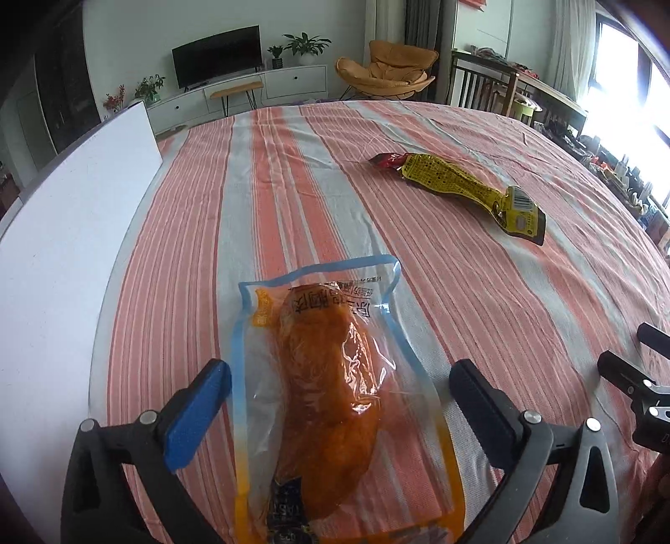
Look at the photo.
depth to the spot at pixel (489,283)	13.8 cm
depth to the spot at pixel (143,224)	18.0 cm
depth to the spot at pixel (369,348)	11.7 cm
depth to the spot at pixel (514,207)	16.4 cm
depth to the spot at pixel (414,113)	34.1 cm
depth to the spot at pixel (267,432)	9.3 cm
